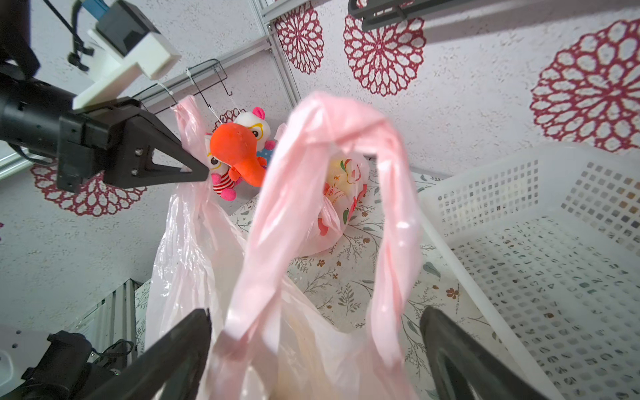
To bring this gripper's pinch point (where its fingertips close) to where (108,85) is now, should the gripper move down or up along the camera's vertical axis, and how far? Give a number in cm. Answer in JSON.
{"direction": "up", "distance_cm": 13.6}

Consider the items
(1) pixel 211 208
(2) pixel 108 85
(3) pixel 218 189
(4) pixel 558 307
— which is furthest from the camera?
(3) pixel 218 189

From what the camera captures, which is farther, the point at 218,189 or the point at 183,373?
the point at 218,189

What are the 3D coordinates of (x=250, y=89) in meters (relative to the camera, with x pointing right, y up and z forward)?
(-0.220, 0.327, 0.735)

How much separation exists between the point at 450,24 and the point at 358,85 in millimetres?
244

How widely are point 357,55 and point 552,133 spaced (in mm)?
410

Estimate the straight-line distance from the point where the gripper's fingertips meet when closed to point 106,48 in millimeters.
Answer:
249

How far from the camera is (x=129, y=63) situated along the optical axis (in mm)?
185

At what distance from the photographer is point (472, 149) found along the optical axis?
48.4 centimetres

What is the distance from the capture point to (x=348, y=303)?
391mm

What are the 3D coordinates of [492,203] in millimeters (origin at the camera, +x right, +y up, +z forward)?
(303, -13, 385)

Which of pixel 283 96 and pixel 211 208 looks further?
pixel 283 96

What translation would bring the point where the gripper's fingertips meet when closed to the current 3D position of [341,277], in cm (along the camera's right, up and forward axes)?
(4.6, -9.7, 33.7)

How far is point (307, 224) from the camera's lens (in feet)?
0.272

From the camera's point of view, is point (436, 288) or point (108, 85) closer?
point (108, 85)

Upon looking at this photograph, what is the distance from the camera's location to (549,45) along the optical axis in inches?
12.60

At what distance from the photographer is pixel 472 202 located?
38.1 cm

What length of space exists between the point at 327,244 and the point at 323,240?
14 millimetres

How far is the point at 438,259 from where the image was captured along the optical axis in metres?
0.393

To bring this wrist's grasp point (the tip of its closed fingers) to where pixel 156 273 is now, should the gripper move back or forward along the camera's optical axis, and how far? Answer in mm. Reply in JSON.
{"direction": "forward", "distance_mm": 129}

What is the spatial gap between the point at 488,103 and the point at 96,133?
1.836ft

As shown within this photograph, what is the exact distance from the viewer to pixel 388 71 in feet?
1.695

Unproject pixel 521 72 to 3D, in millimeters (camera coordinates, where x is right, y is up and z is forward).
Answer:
(329, 185, 359)

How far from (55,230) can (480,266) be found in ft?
3.012

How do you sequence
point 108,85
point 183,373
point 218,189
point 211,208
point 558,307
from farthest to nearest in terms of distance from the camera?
point 218,189, point 558,307, point 211,208, point 108,85, point 183,373

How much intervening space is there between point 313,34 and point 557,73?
0.521 m

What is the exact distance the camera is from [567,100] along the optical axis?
0.341 metres
